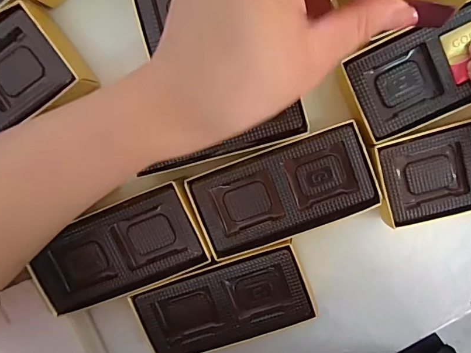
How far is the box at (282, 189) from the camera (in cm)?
25.5
